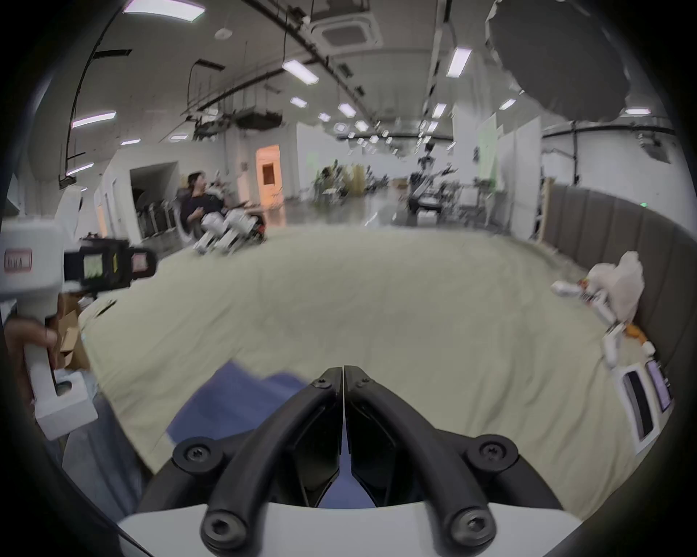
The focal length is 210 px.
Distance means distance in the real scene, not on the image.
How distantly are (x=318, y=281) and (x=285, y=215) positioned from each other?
4.75 m

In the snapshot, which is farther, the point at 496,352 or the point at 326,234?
the point at 326,234

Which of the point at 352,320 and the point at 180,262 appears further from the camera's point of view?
the point at 180,262

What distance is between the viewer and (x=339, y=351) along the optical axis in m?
0.30

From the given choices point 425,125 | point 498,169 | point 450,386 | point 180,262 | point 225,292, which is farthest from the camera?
point 425,125

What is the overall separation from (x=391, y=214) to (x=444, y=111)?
183.62 inches

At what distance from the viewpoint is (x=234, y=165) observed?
19.363ft

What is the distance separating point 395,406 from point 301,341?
282 millimetres

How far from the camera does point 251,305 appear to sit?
0.42 metres

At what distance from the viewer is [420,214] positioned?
320.7 cm

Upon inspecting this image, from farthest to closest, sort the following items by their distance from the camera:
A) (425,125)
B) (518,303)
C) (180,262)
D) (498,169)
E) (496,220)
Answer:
(425,125)
(496,220)
(498,169)
(180,262)
(518,303)

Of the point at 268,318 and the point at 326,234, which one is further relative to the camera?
the point at 326,234

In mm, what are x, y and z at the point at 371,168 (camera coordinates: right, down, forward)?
(752, -3755, 6308)

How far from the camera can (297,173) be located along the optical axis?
6253mm

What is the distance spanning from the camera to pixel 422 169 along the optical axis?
3.43 meters

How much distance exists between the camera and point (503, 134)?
2.41 metres

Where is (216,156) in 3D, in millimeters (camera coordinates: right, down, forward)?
(-4700, -4374, 5490)

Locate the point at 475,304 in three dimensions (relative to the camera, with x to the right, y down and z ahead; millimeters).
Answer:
(271, 55, 388)

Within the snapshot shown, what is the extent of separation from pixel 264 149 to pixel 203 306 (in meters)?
7.63

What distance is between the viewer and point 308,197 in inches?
259.70

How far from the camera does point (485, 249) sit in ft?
2.28

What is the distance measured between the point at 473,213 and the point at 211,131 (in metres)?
8.37

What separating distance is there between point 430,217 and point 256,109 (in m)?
5.98
